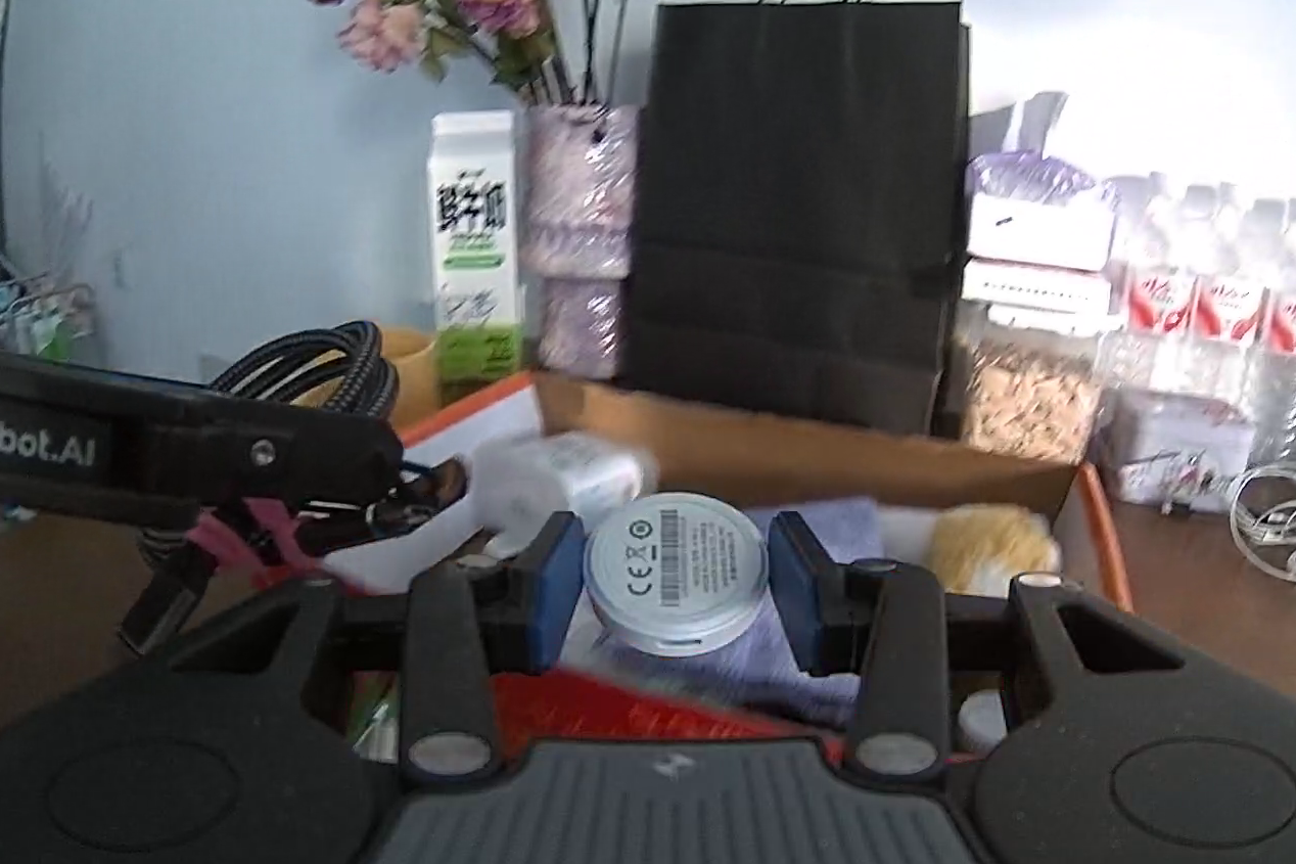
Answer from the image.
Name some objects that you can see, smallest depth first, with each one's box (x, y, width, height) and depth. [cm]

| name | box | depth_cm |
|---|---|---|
| purple cloth | [602, 498, 281, 228] | 22.1 |
| open cardboard box | [327, 373, 805, 236] | 41.8 |
| white plastic bottle | [1184, 183, 85, 226] | 47.0 |
| clear plastic food jar | [959, 306, 144, 158] | 49.1 |
| white plastic bottle | [1102, 173, 91, 217] | 49.4 |
| pink flower vase | [521, 106, 117, 273] | 61.3 |
| milk carton | [428, 111, 95, 270] | 64.1 |

